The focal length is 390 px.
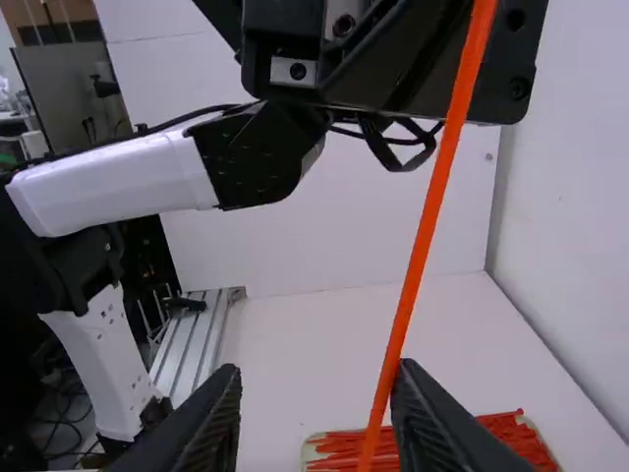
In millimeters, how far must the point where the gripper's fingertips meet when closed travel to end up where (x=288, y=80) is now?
101

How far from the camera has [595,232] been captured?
633 mm

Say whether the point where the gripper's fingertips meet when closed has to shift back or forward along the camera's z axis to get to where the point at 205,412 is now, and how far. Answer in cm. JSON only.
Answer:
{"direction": "back", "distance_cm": 2.7}

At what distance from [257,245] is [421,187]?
0.41m

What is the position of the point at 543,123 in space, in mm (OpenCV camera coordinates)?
(437, -224, 731)

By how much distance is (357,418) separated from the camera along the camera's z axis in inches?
26.01

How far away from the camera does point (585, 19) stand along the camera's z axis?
60.7 cm

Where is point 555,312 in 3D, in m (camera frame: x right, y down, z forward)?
(0.476, 0.142, 0.757)

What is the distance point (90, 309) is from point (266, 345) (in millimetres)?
509

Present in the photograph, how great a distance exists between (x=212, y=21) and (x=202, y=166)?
0.08 meters

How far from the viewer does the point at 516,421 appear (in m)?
0.62

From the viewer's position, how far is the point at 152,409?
0.47 m

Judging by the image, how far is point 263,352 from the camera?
2.684 ft

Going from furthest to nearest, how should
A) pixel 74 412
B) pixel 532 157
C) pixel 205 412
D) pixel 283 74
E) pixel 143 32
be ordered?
pixel 74 412
pixel 532 157
pixel 143 32
pixel 283 74
pixel 205 412

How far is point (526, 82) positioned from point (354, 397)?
662mm

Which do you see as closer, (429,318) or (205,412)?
(205,412)

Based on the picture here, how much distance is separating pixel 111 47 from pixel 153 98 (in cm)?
10.9

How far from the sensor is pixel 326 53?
11.6cm

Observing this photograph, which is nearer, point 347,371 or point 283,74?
point 283,74

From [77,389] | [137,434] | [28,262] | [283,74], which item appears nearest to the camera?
[283,74]

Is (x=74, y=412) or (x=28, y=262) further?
(x=74, y=412)

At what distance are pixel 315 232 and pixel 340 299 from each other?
17.9 centimetres

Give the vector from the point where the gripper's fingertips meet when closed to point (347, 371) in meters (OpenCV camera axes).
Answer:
(0.061, 0.221, 0.660)

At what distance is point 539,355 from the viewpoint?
0.74m

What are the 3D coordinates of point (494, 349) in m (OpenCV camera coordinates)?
(0.358, 0.218, 0.766)

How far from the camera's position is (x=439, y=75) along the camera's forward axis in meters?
0.11

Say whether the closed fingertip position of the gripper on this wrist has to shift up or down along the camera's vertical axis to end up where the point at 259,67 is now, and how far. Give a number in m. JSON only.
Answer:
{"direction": "up", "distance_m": 0.096}
